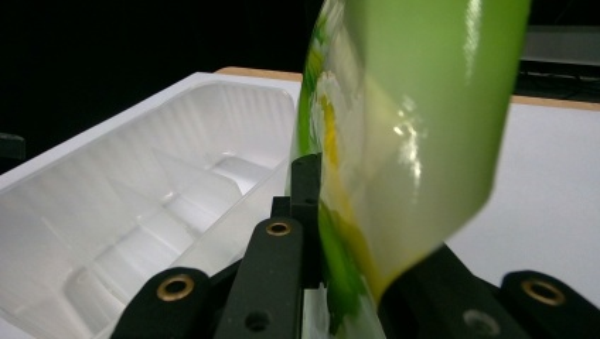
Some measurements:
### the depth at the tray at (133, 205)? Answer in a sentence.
The distance from the camera to the tray at (133, 205) comes out to 29.6 cm.

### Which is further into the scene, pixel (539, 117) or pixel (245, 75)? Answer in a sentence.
In this photo, of pixel (539, 117) and pixel (245, 75), the more distant one is pixel (245, 75).

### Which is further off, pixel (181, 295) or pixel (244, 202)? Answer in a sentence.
Comparing pixel (181, 295) with pixel (244, 202), the object at greater depth is pixel (244, 202).

